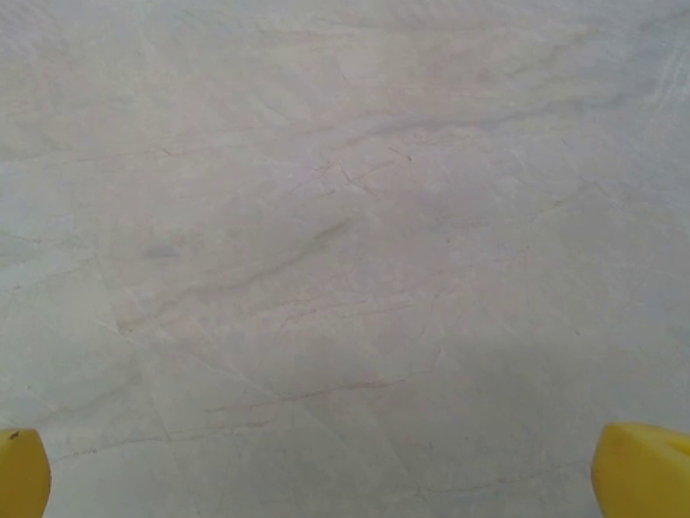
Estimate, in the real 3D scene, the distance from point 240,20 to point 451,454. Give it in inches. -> 10.7
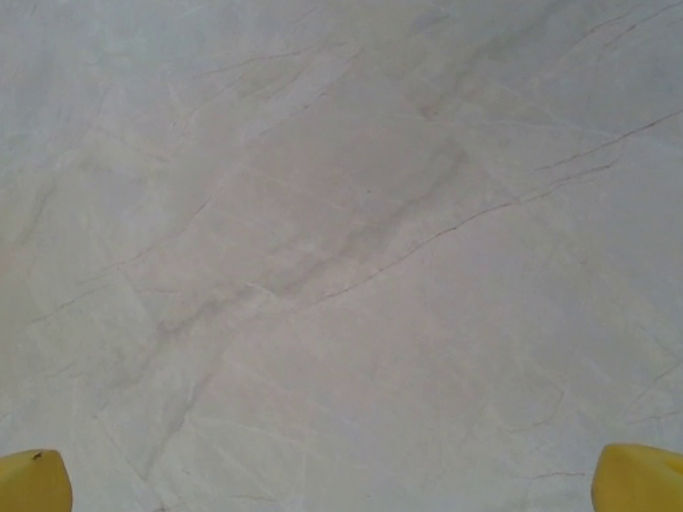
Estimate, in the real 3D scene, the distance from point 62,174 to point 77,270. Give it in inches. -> 2.0
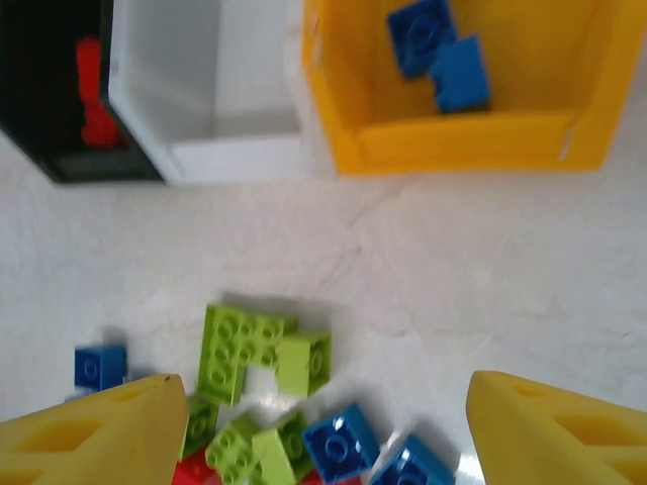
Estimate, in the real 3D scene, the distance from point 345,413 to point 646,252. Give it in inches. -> 6.7
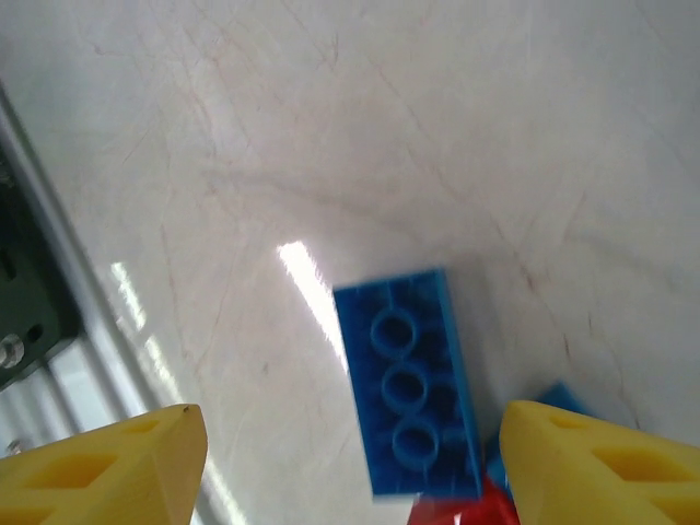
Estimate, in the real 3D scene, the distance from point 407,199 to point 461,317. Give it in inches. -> 1.7
